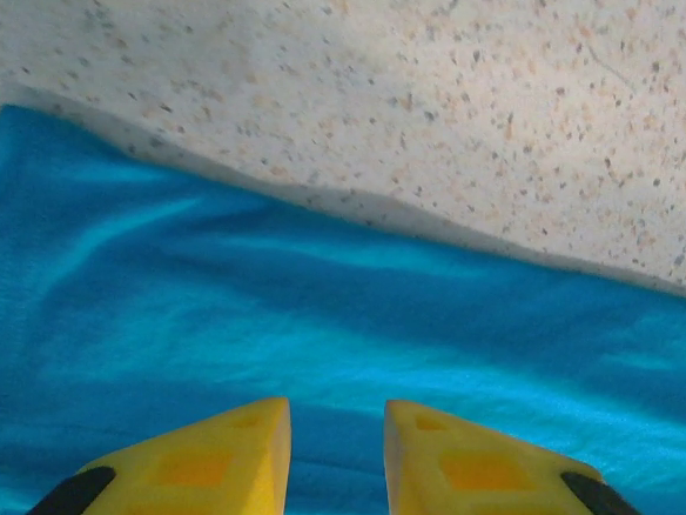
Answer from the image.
> how far away is point column 435, row 343 from the camera in this shot
[A] 18 cm [B] 11 cm
[A]
> camera to the cloth located at column 307, row 292 distance pls
[A] 16 cm [B] 3 cm [C] 9 cm [D] 5 cm
[A]
> I want to know how far point column 614, row 168 is from the camera.
[A] 12 cm [B] 5 cm [C] 18 cm [D] 7 cm
[C]
> Quick sanity check: point column 594, row 415 more than 10 cm out from the camera?
[A] Yes [B] No
[A]
> closest to cam between point column 161, row 32 and point column 616, row 479?
[A] point column 161, row 32 [B] point column 616, row 479
[A]
> Say the depth of point column 186, row 315.
[A] 26 cm [B] 16 cm
[B]
> camera to point column 71, row 7 distance pls
[A] 13 cm [B] 7 cm
[A]
